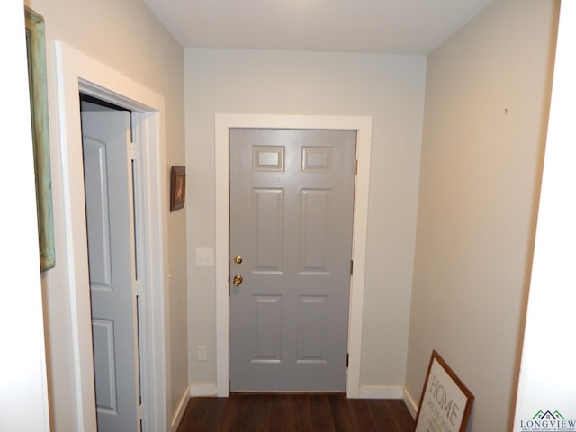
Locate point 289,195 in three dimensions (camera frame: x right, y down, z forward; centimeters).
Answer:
(1, -14, 226)

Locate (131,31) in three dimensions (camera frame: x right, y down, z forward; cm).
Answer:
(-68, -81, 141)

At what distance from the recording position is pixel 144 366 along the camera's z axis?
5.95 feet

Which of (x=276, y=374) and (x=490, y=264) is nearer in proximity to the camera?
(x=490, y=264)

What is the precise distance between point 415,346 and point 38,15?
99.5 inches

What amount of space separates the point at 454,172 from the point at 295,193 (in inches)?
39.1

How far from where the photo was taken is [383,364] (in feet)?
7.86

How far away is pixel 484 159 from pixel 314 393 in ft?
6.53

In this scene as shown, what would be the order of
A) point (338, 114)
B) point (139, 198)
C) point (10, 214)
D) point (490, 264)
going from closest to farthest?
point (10, 214) → point (490, 264) → point (139, 198) → point (338, 114)

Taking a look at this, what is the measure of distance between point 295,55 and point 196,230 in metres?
1.36

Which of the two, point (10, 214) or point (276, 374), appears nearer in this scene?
point (10, 214)

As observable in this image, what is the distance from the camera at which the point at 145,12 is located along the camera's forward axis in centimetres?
153

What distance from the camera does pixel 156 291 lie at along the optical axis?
5.85 ft

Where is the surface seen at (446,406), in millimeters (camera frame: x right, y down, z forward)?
(842, 1009, 1710)

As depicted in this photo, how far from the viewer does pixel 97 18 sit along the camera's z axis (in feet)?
3.76

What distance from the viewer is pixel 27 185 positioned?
572 mm

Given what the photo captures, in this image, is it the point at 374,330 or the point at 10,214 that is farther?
the point at 374,330

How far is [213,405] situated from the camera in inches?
90.7

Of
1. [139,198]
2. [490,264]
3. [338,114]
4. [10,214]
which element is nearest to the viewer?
[10,214]

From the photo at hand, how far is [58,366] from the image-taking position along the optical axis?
989 mm

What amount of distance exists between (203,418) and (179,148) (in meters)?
1.82

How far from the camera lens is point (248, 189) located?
2250 millimetres

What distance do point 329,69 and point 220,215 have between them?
4.03ft
